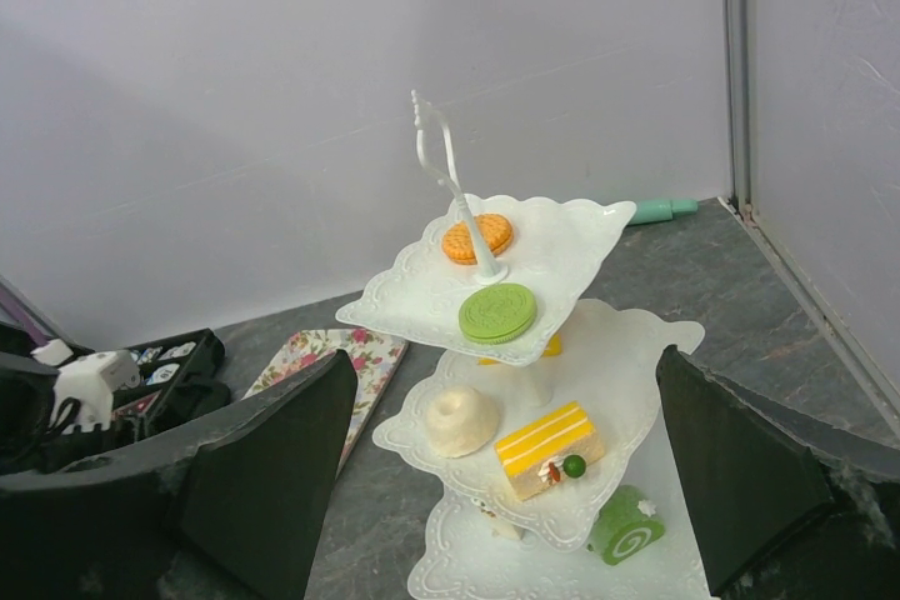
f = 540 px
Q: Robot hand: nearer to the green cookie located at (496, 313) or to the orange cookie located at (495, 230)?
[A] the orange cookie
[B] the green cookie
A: B
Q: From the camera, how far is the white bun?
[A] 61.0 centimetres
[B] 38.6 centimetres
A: B
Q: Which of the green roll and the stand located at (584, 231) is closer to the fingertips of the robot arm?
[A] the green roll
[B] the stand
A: B
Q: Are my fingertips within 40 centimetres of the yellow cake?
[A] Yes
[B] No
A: A
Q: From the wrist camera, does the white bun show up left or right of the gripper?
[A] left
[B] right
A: A
